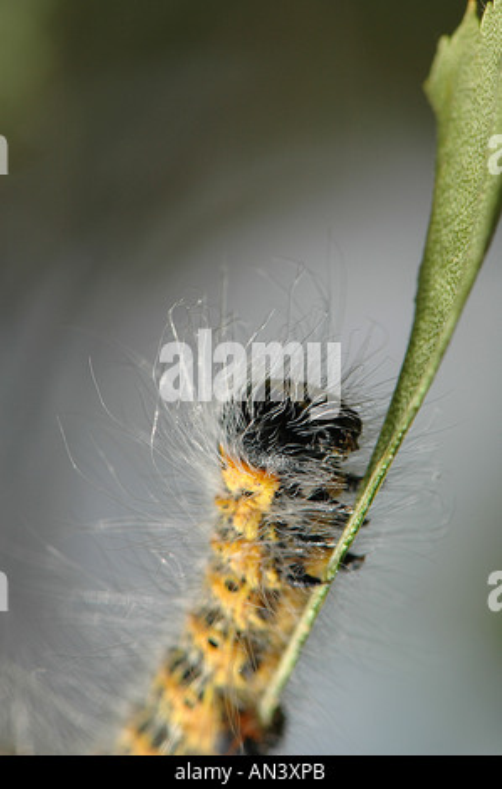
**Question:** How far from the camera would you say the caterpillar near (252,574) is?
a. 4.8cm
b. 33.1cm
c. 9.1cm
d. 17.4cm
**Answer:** a. 4.8cm

